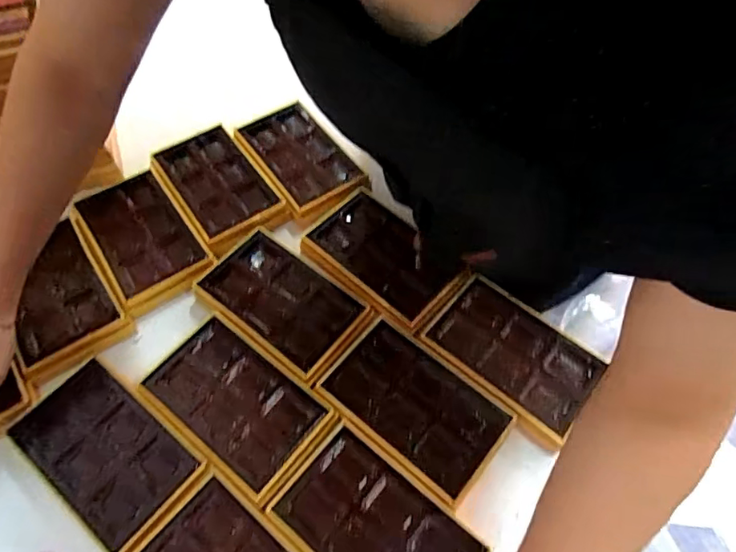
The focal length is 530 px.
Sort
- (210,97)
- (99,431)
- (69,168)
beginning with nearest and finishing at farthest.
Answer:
(69,168) < (99,431) < (210,97)

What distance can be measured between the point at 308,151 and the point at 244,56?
0.485ft

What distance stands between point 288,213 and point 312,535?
35.1cm

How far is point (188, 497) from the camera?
449 millimetres

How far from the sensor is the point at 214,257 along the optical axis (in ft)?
1.898

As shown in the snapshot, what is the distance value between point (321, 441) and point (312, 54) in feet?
1.057

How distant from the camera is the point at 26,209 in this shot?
42.8 cm

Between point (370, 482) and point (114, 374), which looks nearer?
point (370, 482)

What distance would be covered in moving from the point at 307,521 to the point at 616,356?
278 millimetres

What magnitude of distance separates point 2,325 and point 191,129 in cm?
33.3

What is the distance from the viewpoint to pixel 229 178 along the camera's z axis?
2.117 ft

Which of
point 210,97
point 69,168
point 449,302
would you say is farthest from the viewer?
point 210,97

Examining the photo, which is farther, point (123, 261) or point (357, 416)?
point (123, 261)

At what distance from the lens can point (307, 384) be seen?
503mm

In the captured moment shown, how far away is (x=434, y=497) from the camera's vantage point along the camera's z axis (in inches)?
17.90

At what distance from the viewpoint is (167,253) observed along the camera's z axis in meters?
0.578

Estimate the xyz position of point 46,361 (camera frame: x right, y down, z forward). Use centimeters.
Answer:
(-31.1, 8.3, 51.0)

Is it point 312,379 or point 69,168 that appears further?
point 312,379

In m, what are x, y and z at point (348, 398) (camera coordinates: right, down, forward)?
(-0.019, 0.116, 0.499)

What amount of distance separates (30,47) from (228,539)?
16.08 inches

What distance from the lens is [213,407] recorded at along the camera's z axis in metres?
0.488

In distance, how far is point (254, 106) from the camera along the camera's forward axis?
0.697m

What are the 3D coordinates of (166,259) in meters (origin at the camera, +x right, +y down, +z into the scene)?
(-0.220, -0.018, 0.574)
